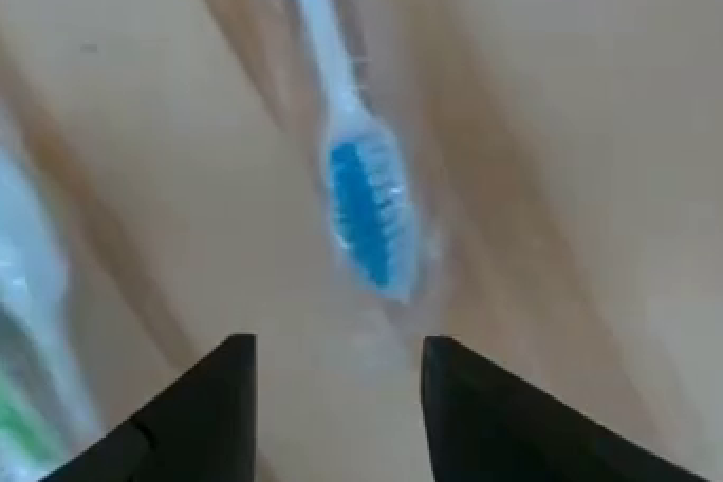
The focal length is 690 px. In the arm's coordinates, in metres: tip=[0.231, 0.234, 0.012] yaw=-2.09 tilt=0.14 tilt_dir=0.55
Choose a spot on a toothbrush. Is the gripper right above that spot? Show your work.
Toothbrush: pixel (375, 225)
Spot straight below the gripper: (344, 305)
Gap right in the picture ≈ 0.005 m
Gap up in the picture ≈ 0.018 m
Picture right, in the arm's axes = (cos(yaw), sin(yaw)) = (cos(-2.09), sin(-2.09)) = (-0.496, -0.868)
Picture up, in the arm's axes = (-sin(yaw), cos(yaw)) = (0.868, -0.496)
Move = gap right * picture right + gap up * picture up = 0.005 * (-0.496, -0.868) + 0.018 * (0.868, -0.496) = (0.013, -0.013) m
Target = tip + move = (0.231, 0.234) + (0.013, -0.013) = (0.244, 0.221) m
Length of the move = sqrt(0.013^2 + (-0.013)^2) = 0.018 m
Lined up (within 0.02 m)? 0.018 < 0.02, so yes
